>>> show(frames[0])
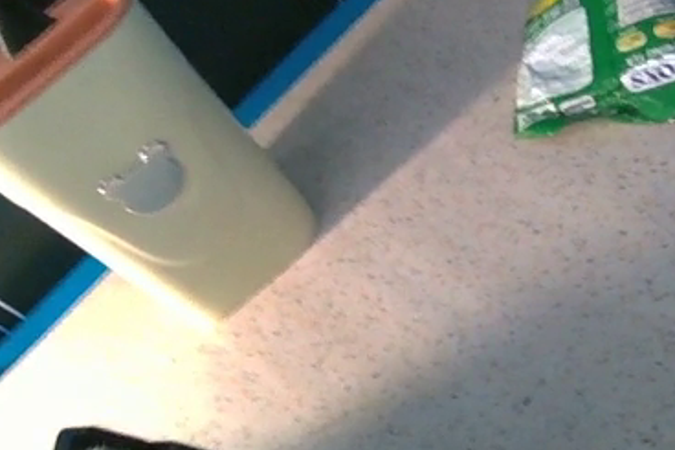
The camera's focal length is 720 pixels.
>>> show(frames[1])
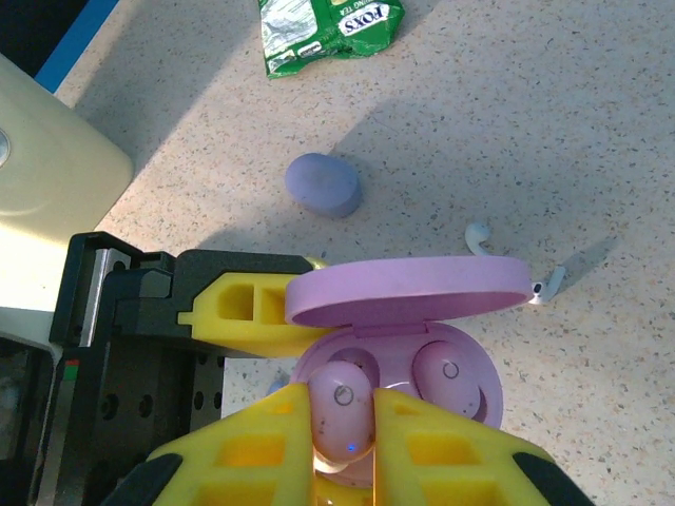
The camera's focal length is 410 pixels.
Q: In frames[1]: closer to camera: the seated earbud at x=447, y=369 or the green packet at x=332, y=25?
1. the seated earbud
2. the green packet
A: 1.
